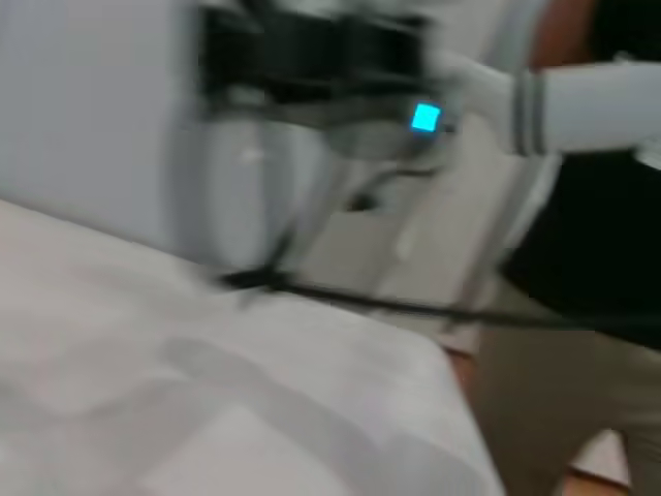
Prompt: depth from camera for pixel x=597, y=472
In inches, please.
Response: ~56.7 inches

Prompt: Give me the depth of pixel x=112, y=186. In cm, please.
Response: ~68.2 centimeters

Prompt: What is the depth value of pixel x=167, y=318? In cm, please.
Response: ~57.1 centimeters

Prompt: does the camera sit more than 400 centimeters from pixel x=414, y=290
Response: Nope

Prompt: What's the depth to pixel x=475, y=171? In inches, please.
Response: ~59.1 inches

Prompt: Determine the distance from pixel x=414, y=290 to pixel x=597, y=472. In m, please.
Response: ~0.579 meters

